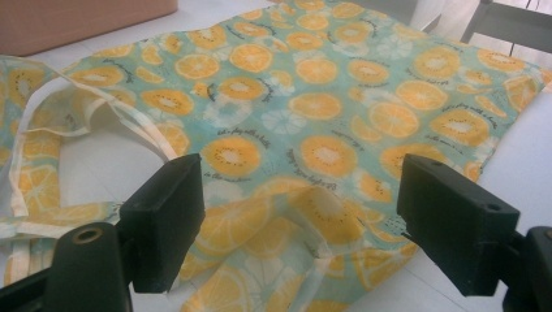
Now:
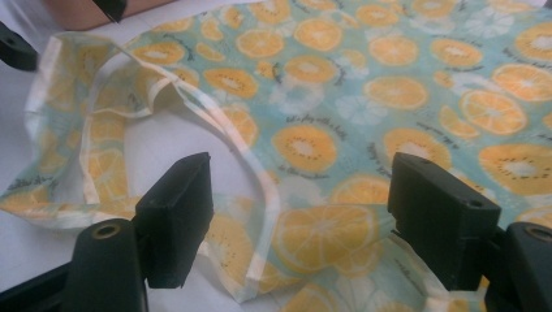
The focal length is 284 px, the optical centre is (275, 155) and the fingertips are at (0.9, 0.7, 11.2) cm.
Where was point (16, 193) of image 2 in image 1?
out of view
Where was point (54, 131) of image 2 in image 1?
out of view
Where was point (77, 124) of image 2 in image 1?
[7, 142]
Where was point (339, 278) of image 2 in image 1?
[248, 258]
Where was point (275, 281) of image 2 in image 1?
[193, 266]
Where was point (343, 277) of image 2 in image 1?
[253, 257]
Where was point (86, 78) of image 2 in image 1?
[19, 99]
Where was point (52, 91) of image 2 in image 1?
out of view
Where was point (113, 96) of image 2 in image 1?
[50, 117]
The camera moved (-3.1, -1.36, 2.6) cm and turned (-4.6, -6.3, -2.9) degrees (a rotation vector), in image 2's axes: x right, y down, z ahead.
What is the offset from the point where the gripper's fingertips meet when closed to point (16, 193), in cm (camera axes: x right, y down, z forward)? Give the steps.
Match in image 1: out of view, so can't triangulate
Depth by eye ~ 16.4 cm
Right of the camera = (x - centre x) * depth / focal length = (16 - 275) * 16.4 / 284 = -15.0 cm
Down from the camera = (y - centre y) * depth / focal length = (193 - 155) * 16.4 / 284 = 2.2 cm
Offset = (right, down, depth) - fingertips = (-15.0, 2.2, 16.4) - (0.9, 0.7, 11.2) = (-15.9, 1.5, 5.2) cm
If I closed now, would that point be between the fingertips? no
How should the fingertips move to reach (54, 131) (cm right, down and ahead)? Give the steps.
Match in image 1: out of view, so can't triangulate
Depth by eye ~ 18.6 cm
Right of the camera ~ -14.7 cm
Down from the camera ~ -1.6 cm
Offset = (right, down, depth) - fingertips = (-14.7, -1.6, 18.6) - (0.9, 0.7, 11.2) = (-15.6, -2.3, 7.4) cm
If I closed now, would that point be between the fingertips? no
